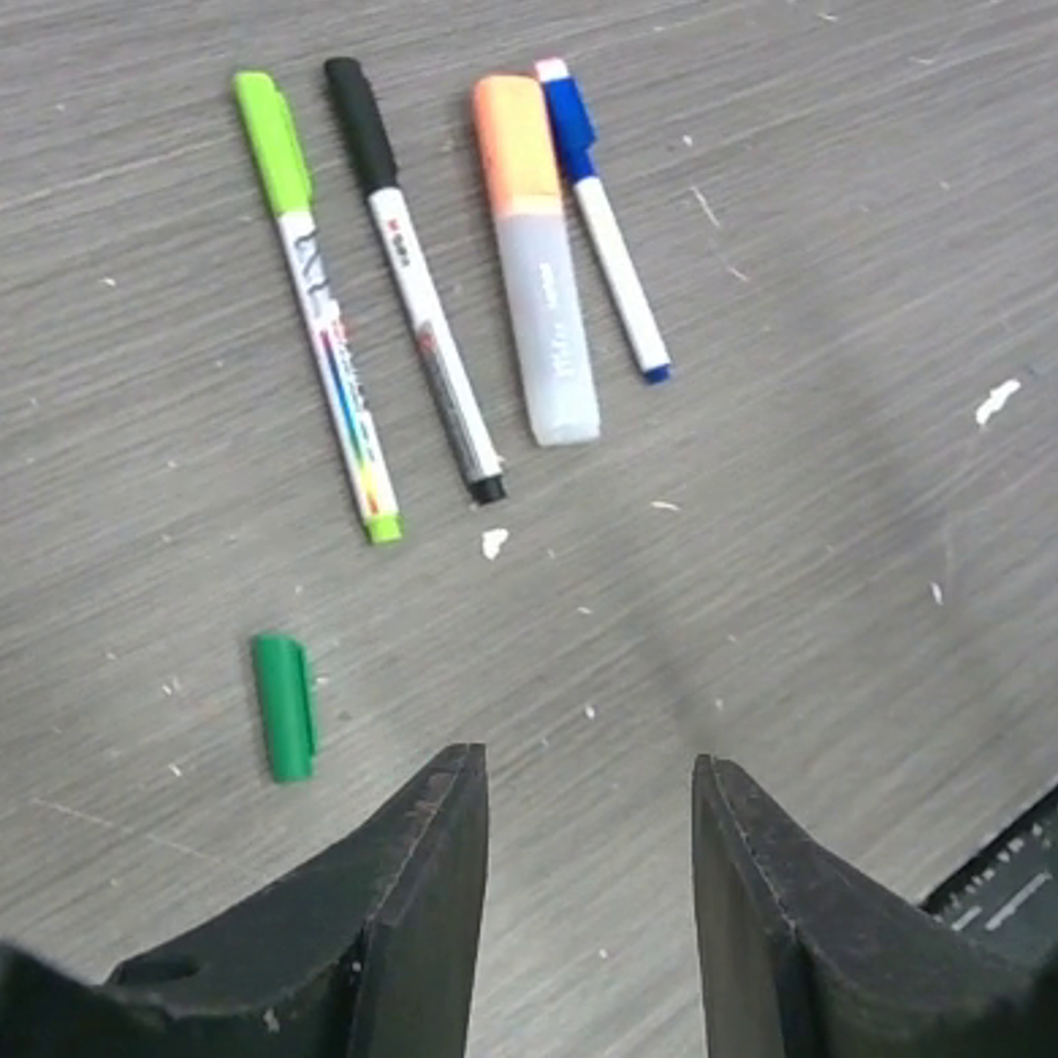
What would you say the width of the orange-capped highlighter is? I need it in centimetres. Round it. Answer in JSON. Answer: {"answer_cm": 2}
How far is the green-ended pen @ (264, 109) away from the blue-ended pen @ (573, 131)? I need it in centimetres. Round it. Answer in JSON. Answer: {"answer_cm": 10}
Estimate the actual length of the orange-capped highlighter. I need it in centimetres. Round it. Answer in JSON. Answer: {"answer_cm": 12}
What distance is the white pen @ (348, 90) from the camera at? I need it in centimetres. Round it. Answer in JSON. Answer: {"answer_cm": 32}
